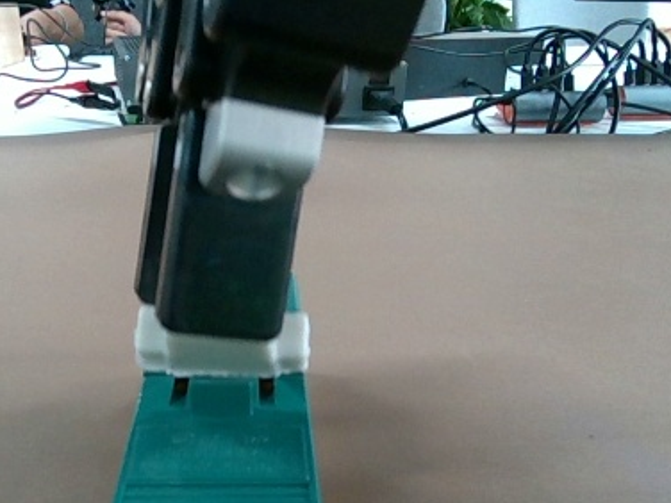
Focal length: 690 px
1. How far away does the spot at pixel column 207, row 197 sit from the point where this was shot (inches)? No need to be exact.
Roughly 5 inches.
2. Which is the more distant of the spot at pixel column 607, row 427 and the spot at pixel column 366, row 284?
The spot at pixel column 366, row 284 sits farther back.
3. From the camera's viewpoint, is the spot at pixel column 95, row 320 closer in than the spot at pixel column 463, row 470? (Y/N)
N
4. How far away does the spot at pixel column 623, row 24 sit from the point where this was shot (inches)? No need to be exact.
That's 29 inches.
